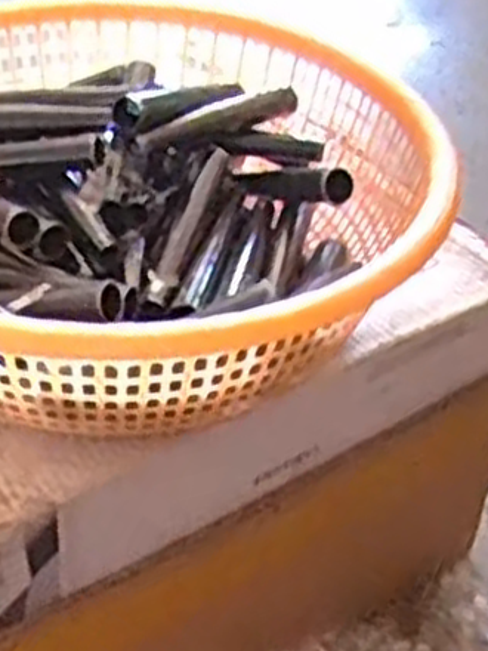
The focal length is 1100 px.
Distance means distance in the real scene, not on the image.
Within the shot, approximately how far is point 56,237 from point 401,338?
231 mm

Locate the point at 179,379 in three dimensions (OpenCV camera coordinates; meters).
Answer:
(-0.033, 0.027, 0.559)

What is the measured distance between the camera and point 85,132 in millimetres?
714

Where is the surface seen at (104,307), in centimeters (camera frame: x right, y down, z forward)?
(-7.8, -1.1, 61.0)

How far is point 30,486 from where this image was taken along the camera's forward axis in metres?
0.602

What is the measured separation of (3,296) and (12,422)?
81 mm

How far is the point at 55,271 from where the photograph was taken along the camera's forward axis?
66.9 cm

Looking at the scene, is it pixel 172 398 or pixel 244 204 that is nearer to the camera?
pixel 172 398

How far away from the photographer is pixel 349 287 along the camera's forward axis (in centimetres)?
54.3

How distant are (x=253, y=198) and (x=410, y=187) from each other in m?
0.132

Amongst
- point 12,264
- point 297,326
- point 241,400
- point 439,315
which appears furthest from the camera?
point 439,315

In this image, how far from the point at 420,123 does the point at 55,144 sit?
0.241 metres

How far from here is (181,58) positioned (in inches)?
32.44

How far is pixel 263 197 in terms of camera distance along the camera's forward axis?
2.470 ft

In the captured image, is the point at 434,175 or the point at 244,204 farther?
the point at 244,204

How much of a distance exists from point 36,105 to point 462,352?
0.339 metres

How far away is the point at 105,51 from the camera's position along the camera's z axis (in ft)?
2.748

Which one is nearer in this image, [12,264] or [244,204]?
[12,264]

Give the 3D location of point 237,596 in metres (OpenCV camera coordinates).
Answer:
(-0.005, 0.179, 0.757)

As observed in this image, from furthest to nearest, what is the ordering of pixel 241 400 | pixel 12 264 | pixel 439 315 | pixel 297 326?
pixel 439 315 → pixel 12 264 → pixel 241 400 → pixel 297 326

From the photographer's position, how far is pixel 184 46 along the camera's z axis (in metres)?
0.818

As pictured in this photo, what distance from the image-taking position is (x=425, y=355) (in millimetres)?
747

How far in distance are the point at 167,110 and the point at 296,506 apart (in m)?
0.280
